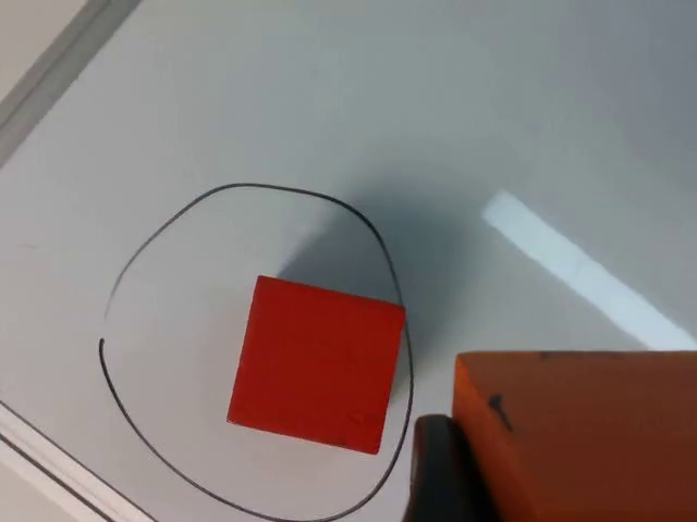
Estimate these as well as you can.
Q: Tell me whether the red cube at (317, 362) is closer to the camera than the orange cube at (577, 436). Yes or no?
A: no
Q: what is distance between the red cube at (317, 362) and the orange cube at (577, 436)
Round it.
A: 13 centimeters
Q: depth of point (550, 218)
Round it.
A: 28 centimeters
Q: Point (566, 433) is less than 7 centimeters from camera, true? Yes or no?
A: no
